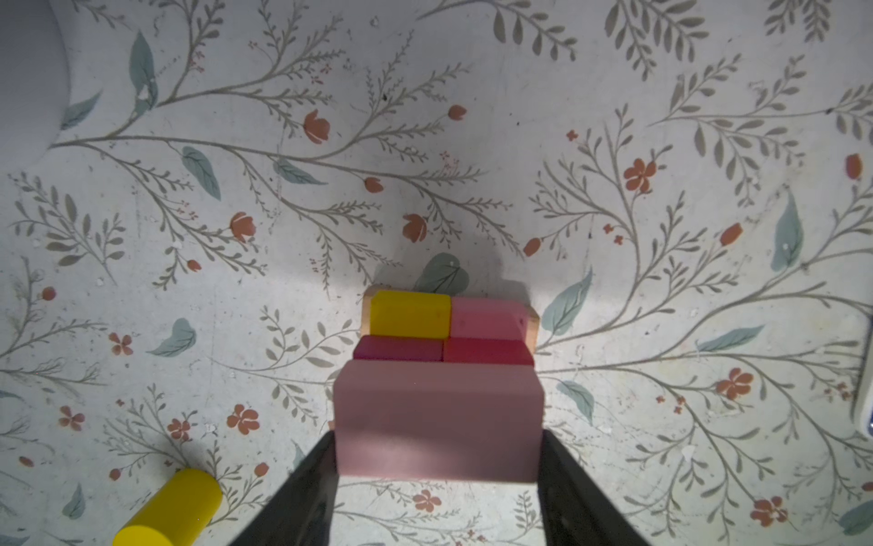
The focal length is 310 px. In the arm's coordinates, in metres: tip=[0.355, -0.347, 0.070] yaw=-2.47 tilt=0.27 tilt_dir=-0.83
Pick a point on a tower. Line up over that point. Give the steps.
Tower: at (449, 331)
Spot straight below the gripper: (434, 451)
Error right in the image ≈ 0.005 m
Error up in the image ≈ 0.025 m
Image right, in the arm's axes = (cos(yaw), sin(yaw)) = (cos(-2.47), sin(-2.47)) = (-0.783, -0.622)
Image up, in the arm's axes = (-sin(yaw), cos(yaw)) = (0.622, -0.783)
Move = error right * image right + error up * image up = 0.005 * (-0.783, -0.622) + 0.025 * (0.622, -0.783) = (0.012, -0.023) m
New position = tip + move = (0.355, -0.347) + (0.012, -0.023) = (0.367, -0.370) m
Length of the move = sqrt(0.012^2 + (-0.023)^2) = 0.026 m
Already lined up (within 0.02 m)? 0.026 >= 0.02, so no
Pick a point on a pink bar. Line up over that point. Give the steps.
Pink bar: at (437, 415)
Spot straight below the gripper: (434, 451)
Error right in the image ≈ 0.001 m
Error up in the image ≈ 0.014 m
Image right, in the arm's axes = (cos(yaw), sin(yaw)) = (cos(-2.47), sin(-2.47)) = (-0.783, -0.622)
Image up, in the arm's axes = (-sin(yaw), cos(yaw)) = (0.622, -0.783)
Move = error right * image right + error up * image up = 0.001 * (-0.783, -0.622) + 0.014 * (0.622, -0.783) = (0.008, -0.012) m
New position = tip + move = (0.355, -0.347) + (0.008, -0.012) = (0.363, -0.359) m
Length of the move = sqrt(0.008^2 + (-0.012)^2) = 0.014 m
Already lined up (within 0.02 m)? 0.014 < 0.02, so yes
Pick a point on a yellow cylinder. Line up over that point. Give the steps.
Yellow cylinder: at (167, 508)
Spot straight below the gripper: (434, 451)
Error right in the image ≈ -0.130 m
Error up in the image ≈ -0.065 m
Image right, in the arm's axes = (cos(yaw), sin(yaw)) = (cos(-2.47), sin(-2.47)) = (-0.783, -0.622)
Image up, in the arm's axes = (-sin(yaw), cos(yaw)) = (0.622, -0.783)
Move = error right * image right + error up * image up = -0.130 * (-0.783, -0.622) + (-0.065) * (0.622, -0.783) = (0.061, 0.132) m
New position = tip + move = (0.355, -0.347) + (0.061, 0.132) = (0.416, -0.215) m
Length of the move = sqrt(0.061^2 + 0.132^2) = 0.145 m
Already lined up (within 0.02 m)? 0.145 >= 0.02, so no
